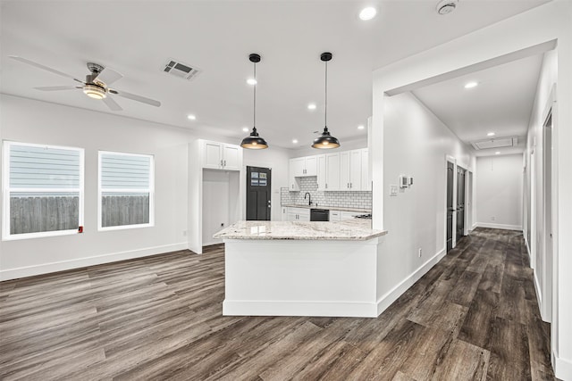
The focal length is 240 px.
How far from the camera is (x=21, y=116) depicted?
3.64m

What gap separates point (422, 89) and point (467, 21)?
1.46 m

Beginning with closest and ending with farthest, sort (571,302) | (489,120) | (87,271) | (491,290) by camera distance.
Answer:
(571,302)
(491,290)
(87,271)
(489,120)

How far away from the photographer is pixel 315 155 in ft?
22.4

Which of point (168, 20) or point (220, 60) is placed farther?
point (220, 60)

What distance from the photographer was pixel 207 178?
5.82 metres

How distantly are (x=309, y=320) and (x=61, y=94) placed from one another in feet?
14.9

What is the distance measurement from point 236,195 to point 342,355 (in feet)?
15.2

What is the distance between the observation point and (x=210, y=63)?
8.75 ft

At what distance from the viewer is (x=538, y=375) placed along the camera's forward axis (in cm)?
178

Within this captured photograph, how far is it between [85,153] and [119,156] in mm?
541

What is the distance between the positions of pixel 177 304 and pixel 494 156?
10.4 m

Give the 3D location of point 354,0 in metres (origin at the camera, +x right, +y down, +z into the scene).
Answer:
(0.49, -1.38, 1.76)

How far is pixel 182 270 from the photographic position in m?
4.02

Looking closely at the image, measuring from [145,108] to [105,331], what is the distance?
333cm

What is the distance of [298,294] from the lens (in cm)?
258

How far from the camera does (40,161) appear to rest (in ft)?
12.8

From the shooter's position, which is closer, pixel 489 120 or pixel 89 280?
pixel 89 280

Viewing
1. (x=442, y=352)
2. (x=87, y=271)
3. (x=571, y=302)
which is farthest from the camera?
(x=87, y=271)

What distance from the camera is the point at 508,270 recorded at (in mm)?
4070

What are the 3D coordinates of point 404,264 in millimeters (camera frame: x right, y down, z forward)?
(1575, 987, 3230)

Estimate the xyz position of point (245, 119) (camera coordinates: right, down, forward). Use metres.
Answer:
(-0.78, -1.37, 4.66)
